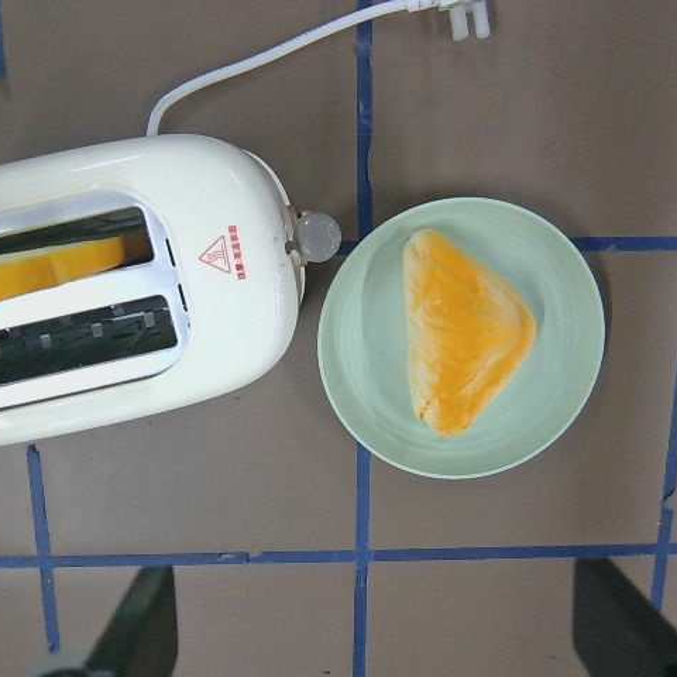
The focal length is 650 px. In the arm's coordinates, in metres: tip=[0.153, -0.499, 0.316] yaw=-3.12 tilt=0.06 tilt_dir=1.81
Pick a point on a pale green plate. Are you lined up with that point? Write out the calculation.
Pale green plate: at (364, 320)
Going straight down, the gripper lands at: (334, 359)
Offset right in the image ≈ 0.022 m
Offset up in the image ≈ 0.026 m
Image right, in the arm's axes = (cos(yaw), sin(yaw)) = (cos(-3.12), sin(-3.12)) = (-1.000, -0.022)
Image up, in the arm's axes = (-sin(yaw), cos(yaw)) = (0.022, -1.000)
Move = offset right * image right + offset up * image up = 0.022 * (-1.000, -0.022) + 0.026 * (0.022, -1.000) = (-0.021, -0.026) m
New position = tip + move = (0.153, -0.499) + (-0.021, -0.026) = (0.132, -0.525) m
Distance to move = sqrt((-0.021)^2 + (-0.026)^2) = 0.033 m
Lined up (within 0.02 m)? 0.033 >= 0.02, so no
